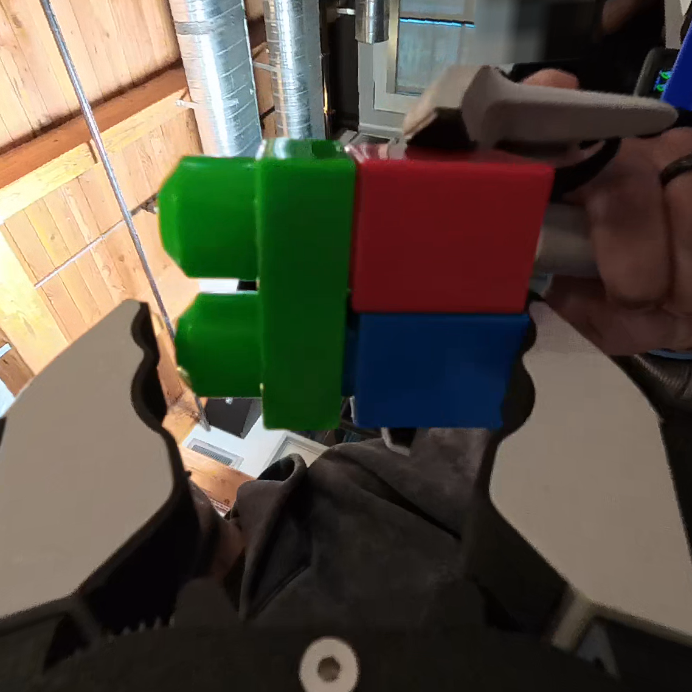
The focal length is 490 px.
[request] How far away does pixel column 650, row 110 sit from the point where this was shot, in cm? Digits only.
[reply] 11.4
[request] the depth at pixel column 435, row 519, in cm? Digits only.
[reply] 45.9
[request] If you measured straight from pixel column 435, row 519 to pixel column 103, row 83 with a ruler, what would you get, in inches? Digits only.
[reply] 130.5
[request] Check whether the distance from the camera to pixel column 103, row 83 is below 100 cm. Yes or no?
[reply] no
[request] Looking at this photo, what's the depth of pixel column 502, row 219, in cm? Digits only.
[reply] 9.9
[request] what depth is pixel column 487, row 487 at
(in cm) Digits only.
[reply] 7.4
